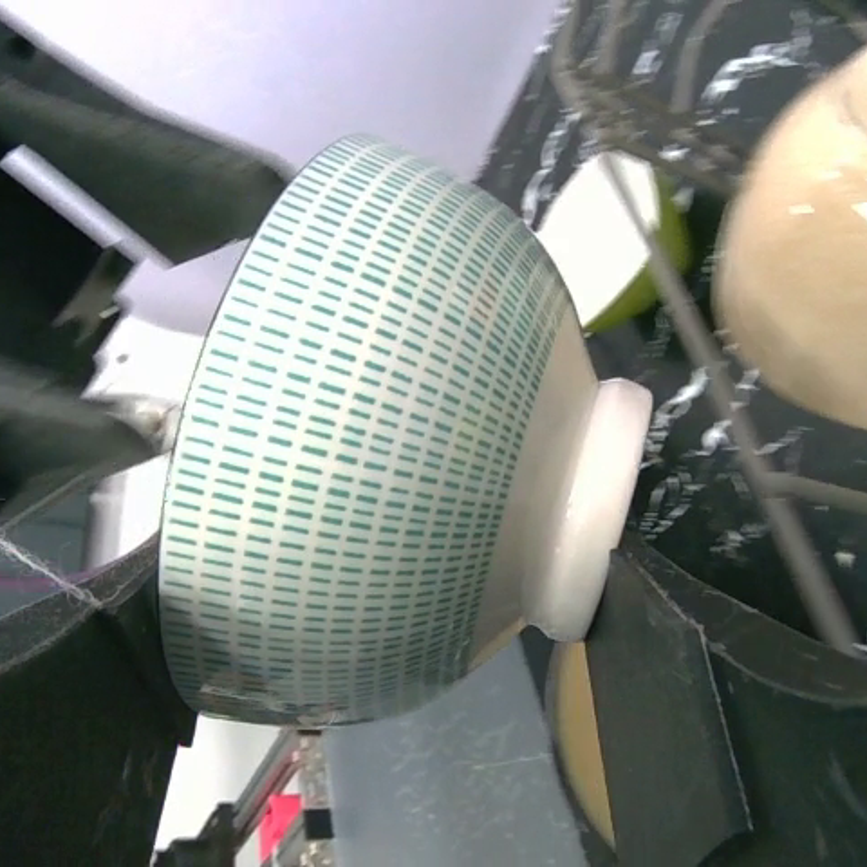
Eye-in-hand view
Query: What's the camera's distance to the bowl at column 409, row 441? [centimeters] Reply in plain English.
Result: From the lens, the bowl at column 409, row 441 is about 11 centimeters away.
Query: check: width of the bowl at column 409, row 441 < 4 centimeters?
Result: no
